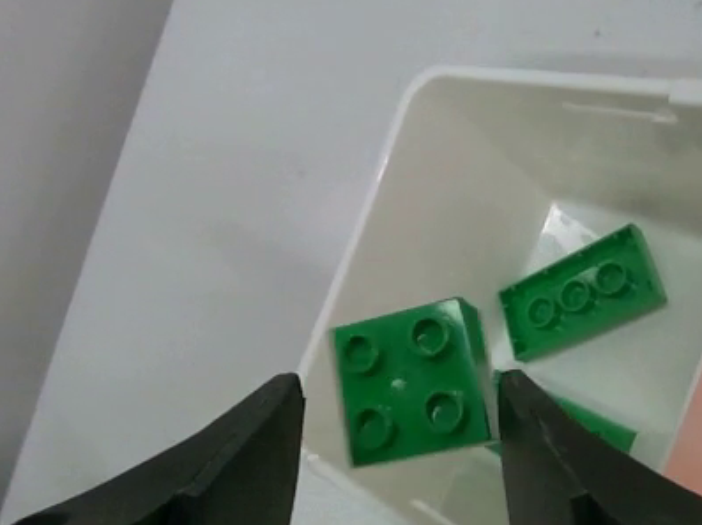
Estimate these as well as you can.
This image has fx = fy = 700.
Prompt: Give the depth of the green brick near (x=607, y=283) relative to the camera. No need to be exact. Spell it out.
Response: Eleven inches

